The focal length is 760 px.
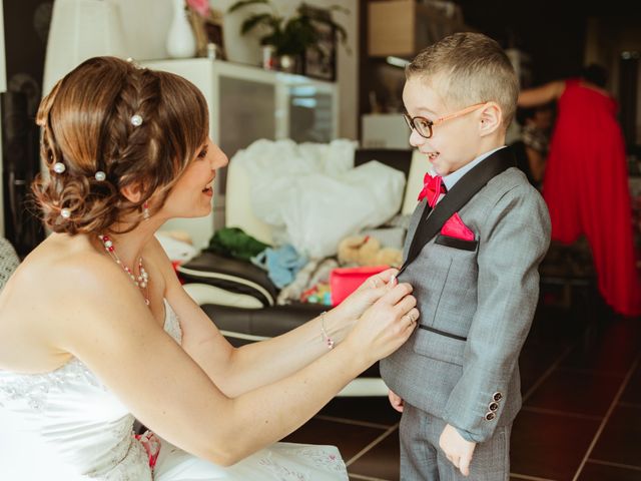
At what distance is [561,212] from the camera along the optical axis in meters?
4.67

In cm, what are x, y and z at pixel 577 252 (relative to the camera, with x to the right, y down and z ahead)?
(161, 7, 474)

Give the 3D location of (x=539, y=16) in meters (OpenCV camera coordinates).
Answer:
(2.58, -2.64, 8.91)

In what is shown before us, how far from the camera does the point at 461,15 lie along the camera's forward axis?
25.9 feet

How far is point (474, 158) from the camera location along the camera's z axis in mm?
1376

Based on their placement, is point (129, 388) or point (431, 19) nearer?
point (129, 388)

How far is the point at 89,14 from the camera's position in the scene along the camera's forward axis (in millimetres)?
3041

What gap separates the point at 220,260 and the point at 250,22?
6.89ft

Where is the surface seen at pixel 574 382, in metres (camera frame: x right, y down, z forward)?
(1.13, 0.63, 3.38)

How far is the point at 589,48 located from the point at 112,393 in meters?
10.6

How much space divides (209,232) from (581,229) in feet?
7.74

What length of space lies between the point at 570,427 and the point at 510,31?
6192mm

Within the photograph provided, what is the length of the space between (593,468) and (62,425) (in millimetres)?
1824

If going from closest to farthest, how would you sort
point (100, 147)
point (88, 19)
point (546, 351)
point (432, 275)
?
point (100, 147), point (432, 275), point (88, 19), point (546, 351)

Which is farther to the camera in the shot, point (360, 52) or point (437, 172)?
point (360, 52)

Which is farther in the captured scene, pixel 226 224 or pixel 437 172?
pixel 226 224

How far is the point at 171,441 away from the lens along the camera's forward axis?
46.4 inches

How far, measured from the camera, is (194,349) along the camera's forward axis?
154cm

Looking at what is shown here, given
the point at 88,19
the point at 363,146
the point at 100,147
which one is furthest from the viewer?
the point at 363,146

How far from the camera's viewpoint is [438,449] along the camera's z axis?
1404 mm

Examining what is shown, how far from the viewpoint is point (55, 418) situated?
122 centimetres

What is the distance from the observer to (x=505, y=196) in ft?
4.22

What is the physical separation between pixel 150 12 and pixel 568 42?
720 cm
